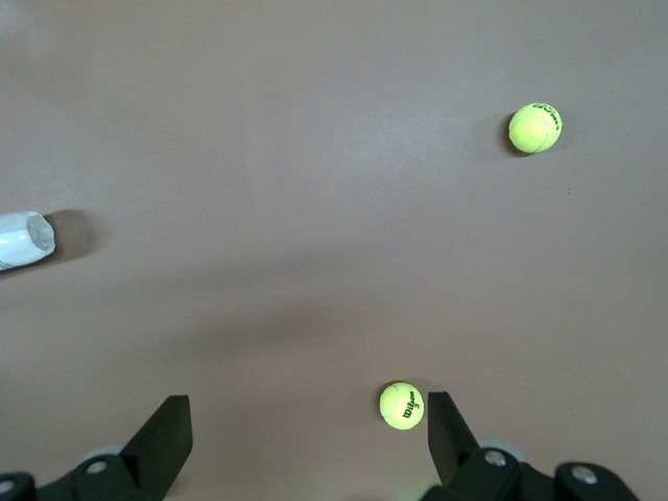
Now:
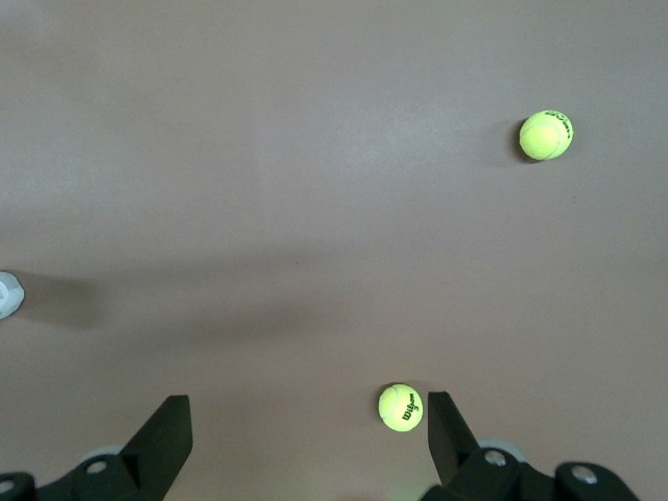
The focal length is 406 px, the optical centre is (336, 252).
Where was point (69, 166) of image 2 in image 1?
[67, 179]
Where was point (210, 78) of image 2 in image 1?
[200, 87]
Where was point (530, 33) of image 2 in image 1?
[515, 28]
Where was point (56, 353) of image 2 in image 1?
[62, 362]
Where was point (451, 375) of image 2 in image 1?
[451, 372]
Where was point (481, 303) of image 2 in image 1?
[478, 298]
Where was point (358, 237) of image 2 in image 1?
[352, 237]
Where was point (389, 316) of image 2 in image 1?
[387, 315]
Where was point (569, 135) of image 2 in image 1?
[558, 126]
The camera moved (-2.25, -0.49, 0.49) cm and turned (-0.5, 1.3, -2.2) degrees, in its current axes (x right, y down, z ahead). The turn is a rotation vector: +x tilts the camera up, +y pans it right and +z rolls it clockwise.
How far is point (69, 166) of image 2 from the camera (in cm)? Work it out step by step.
In image 1: (67, 179)
Lens distortion: small
Without the rotation = (67, 179) rotated by (0.5, -1.3, 2.2) degrees = (56, 164)
Parallax in x = 56 - 69 = -13 px
Pixels from centre = 56 - 336 = -280 px
Depth = (focal length * move right - pixels from centre * move ahead) / parallax = (406 * (-2.25) - (-280) * 0.49) / (-13) = (-913.5 - (-137.2)) / (-13) = -776.3 / (-13) = 59.7 cm
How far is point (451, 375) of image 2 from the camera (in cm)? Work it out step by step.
In image 1: (451, 372)
Lens distortion: small
Without the rotation = (451, 372) rotated by (0.5, -1.3, 2.2) degrees = (436, 372)
Parallax in x = 436 - 451 = -15 px
Pixels from centre = 436 - 336 = 100 px
Depth = (focal length * move right - pixels from centre * move ahead) / parallax = (406 * (-2.25) - 100 * 0.49) / (-15) = (-913.5 - 49) / (-15) = -962.5 / (-15) = 64.2 cm
